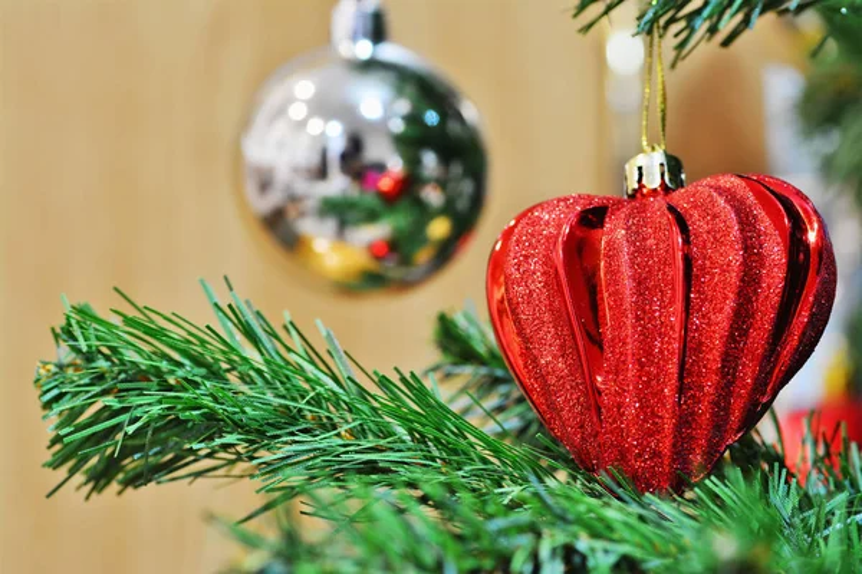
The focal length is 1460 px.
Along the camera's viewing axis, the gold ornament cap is 11 inches out.
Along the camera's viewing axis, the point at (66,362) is 11 inches out.
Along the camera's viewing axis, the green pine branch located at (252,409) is 11 inches out.
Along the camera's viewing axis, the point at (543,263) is 11 inches out.
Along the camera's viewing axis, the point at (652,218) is 11 inches out.
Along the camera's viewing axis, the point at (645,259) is 11 inches out.
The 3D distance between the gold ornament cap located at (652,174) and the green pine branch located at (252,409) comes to 4 inches.
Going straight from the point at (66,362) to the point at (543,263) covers 4 inches.
